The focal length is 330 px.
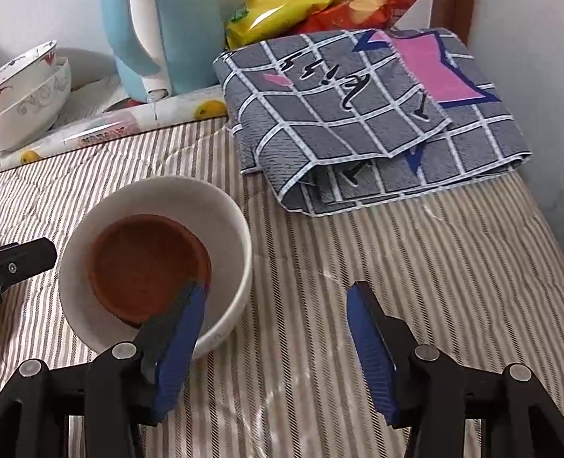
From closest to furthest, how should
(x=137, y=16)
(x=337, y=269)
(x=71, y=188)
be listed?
(x=337, y=269), (x=137, y=16), (x=71, y=188)

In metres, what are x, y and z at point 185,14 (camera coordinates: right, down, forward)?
(-0.103, -0.227, 0.288)

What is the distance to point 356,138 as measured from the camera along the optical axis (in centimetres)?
25.3

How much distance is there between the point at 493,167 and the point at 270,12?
29.8 cm

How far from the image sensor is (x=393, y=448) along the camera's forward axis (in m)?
0.156

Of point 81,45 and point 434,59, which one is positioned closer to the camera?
point 434,59

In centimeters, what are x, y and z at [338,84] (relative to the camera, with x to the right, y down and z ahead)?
(5.2, -13.0, 27.6)

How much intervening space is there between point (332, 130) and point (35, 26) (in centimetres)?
50.5

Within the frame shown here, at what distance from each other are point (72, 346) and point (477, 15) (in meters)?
0.651

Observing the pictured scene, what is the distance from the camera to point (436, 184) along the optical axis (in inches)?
10.25

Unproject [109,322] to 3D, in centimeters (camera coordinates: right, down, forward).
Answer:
(-10.3, 5.8, 17.4)

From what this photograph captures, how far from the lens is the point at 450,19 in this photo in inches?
16.35

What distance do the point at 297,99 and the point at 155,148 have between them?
0.158 meters

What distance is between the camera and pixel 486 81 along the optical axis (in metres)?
0.266

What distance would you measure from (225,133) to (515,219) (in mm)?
289

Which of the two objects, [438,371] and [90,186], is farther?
[90,186]

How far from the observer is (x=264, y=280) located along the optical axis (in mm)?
228

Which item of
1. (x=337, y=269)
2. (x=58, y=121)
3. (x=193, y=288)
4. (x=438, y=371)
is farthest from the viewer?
(x=58, y=121)

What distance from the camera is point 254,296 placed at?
223 millimetres

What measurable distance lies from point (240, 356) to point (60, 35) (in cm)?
53.1

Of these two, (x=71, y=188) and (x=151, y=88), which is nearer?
(x=71, y=188)

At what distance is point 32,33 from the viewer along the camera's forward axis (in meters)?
0.348

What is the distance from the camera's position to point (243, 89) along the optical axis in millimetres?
254
